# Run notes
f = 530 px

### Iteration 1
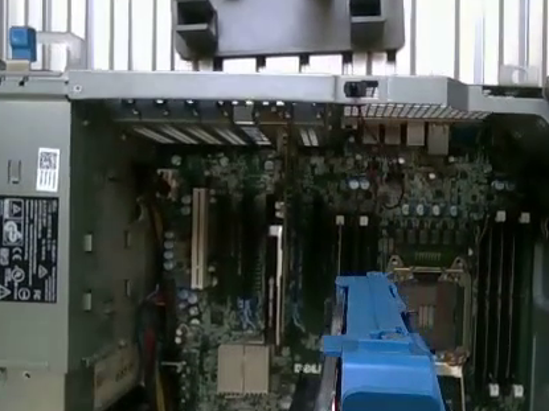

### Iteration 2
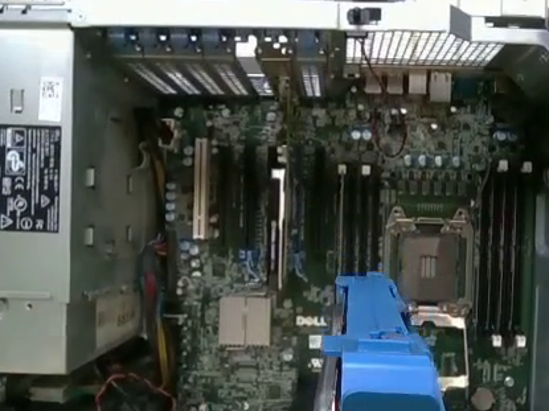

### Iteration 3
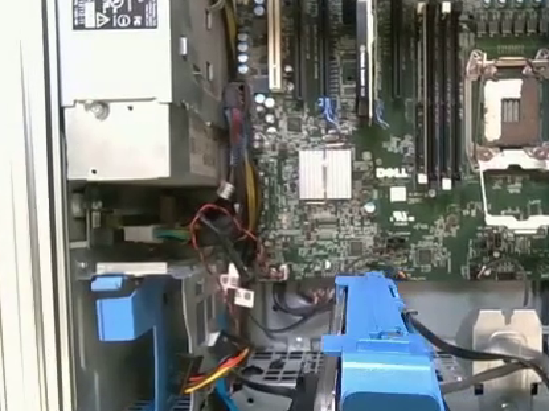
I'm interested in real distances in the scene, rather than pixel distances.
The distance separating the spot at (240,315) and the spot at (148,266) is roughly 11.7cm.
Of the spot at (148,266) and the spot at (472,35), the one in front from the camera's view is the spot at (148,266).
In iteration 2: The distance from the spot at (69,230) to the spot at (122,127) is 10.5cm.
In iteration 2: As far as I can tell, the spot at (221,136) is 47.2cm from the camera.
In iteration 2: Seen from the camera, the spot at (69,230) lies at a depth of 32.8cm.
